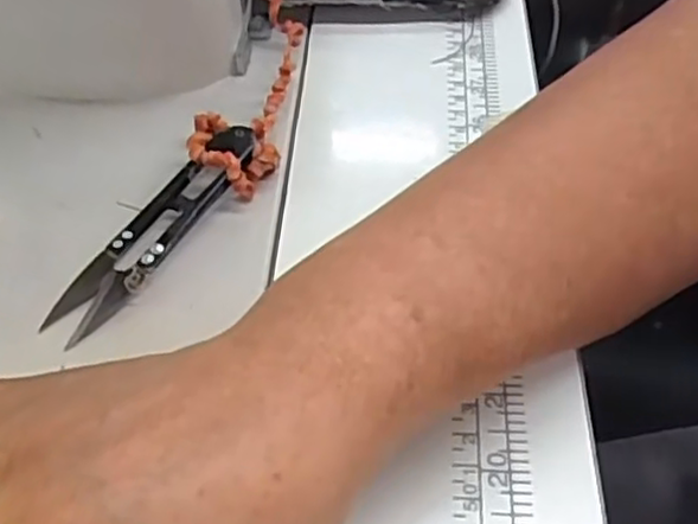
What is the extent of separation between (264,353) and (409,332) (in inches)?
1.48

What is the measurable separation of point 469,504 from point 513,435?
25 millimetres

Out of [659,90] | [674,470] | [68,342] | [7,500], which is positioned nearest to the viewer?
[7,500]

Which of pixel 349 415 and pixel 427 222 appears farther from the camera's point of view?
pixel 427 222

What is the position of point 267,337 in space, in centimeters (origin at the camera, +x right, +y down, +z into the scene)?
(-2.1, 1.9, 21.2)

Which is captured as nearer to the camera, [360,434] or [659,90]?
[360,434]

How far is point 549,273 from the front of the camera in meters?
0.226

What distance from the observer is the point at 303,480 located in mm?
192

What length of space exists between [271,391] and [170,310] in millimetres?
99

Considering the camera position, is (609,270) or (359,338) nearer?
(359,338)

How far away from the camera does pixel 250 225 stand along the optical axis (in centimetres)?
30.8

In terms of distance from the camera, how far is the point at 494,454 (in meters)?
0.248

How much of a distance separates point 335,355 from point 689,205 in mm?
124

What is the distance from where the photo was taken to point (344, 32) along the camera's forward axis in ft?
1.243

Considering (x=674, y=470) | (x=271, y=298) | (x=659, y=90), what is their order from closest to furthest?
(x=271, y=298), (x=659, y=90), (x=674, y=470)

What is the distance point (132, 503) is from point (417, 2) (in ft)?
0.907

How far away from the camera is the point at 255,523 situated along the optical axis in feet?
0.610

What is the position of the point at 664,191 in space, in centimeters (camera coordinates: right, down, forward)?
(9.7, -2.2, 24.0)

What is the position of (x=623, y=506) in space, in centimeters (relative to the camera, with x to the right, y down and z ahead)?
(13.8, 12.2, 40.9)

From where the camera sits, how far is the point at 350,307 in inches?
8.31

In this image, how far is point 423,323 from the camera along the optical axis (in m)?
0.209

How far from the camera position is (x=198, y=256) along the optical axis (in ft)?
0.968

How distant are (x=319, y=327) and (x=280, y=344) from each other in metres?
0.011
